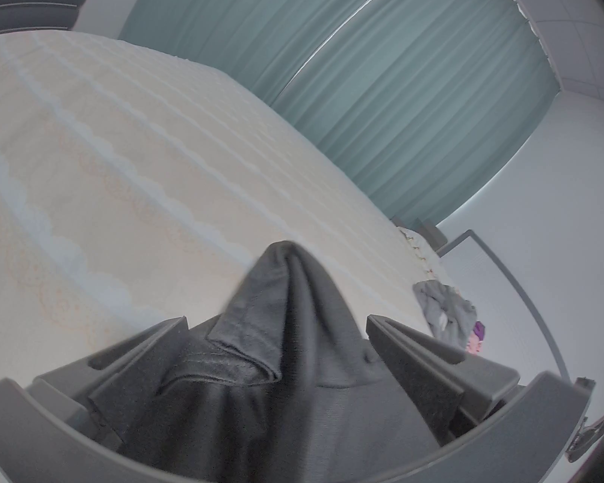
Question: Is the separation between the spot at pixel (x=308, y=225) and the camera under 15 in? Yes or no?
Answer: yes

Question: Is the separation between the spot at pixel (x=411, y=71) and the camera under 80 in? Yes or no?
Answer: yes

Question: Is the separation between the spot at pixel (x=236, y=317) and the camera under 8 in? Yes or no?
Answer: yes

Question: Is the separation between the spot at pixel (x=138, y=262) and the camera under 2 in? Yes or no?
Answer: no

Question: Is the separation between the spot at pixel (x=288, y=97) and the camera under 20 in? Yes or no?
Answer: no

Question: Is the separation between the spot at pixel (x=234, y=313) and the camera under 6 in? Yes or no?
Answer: yes

